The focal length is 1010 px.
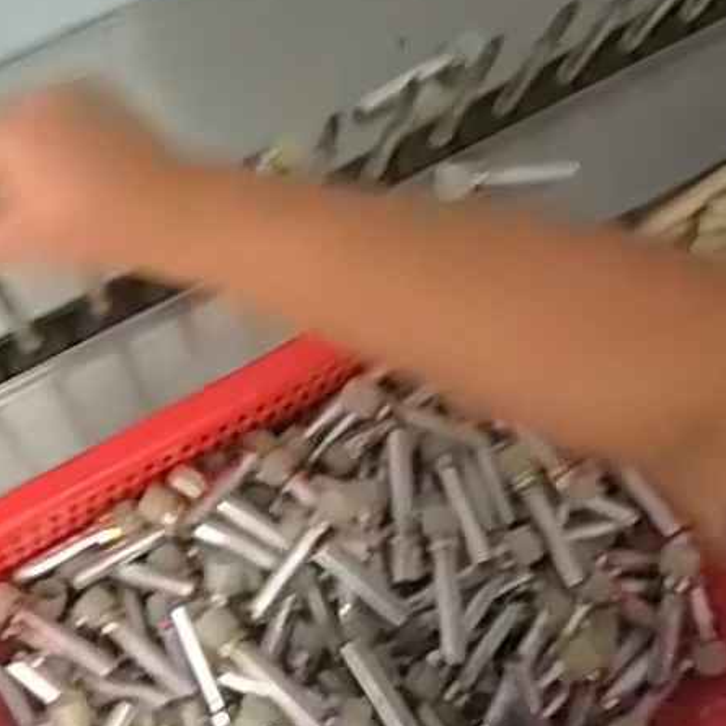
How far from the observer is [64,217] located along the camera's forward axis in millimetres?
404

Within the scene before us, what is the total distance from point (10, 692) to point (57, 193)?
384 millimetres

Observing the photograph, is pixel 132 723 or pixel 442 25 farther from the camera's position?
pixel 442 25

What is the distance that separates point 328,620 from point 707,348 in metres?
0.347

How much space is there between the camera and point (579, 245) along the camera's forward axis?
42.6cm

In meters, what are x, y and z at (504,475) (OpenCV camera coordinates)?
(0.092, 0.075, 0.693)

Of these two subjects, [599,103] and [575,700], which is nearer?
[575,700]

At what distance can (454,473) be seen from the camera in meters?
0.687

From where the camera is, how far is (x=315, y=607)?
65.4 cm

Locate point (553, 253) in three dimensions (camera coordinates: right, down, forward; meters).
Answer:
(0.075, -0.044, 0.429)

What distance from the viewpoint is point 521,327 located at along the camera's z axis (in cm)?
41.6

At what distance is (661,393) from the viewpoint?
394mm

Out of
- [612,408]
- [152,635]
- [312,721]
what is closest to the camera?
[612,408]

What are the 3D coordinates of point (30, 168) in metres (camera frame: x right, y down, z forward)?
(-0.133, -0.078, 0.390)

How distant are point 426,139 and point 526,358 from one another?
0.317m

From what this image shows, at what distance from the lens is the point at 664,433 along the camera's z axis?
1.300 feet

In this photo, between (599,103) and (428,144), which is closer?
(428,144)

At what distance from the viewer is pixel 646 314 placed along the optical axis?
15.66 inches

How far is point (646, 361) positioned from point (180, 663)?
0.372 metres

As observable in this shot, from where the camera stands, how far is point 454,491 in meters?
0.676

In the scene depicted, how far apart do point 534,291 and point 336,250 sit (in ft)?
0.266

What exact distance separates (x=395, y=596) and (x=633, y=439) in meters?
0.283

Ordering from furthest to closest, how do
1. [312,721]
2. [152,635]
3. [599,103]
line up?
[599,103], [152,635], [312,721]
